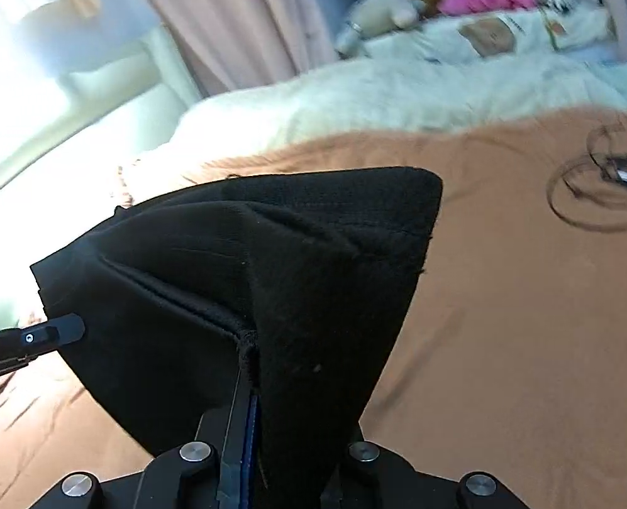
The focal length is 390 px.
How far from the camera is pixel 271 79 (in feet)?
4.944

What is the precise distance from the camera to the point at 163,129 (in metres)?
1.354

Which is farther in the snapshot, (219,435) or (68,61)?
(68,61)

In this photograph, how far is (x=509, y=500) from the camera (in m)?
0.060

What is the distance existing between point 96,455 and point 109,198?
2.933 feet

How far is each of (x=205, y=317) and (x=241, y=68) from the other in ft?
5.355

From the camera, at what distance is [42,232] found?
93.9 cm

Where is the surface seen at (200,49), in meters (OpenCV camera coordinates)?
(-0.463, -0.895, 1.485)

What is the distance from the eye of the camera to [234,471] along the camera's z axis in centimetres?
7.1

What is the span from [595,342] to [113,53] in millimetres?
1623

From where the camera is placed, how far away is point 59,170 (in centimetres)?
102.0

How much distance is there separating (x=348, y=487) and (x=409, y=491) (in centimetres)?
1.4

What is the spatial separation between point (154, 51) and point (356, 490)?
5.601 ft

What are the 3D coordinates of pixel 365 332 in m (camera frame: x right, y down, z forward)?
(0.010, 0.015, 0.076)

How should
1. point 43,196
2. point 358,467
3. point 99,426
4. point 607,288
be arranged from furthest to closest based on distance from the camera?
point 43,196 > point 99,426 > point 607,288 > point 358,467

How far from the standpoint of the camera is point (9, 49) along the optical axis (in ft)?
2.920

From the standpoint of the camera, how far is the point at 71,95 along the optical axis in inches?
42.14

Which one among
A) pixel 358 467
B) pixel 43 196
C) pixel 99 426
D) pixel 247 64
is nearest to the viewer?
pixel 358 467

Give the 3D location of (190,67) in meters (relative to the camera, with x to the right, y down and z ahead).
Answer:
(-0.518, -0.830, 1.529)

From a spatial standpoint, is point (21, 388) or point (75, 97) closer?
point (21, 388)

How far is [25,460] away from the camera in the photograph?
42.8 centimetres

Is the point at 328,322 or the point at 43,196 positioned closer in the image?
the point at 328,322

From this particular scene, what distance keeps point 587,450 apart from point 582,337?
0.097 m
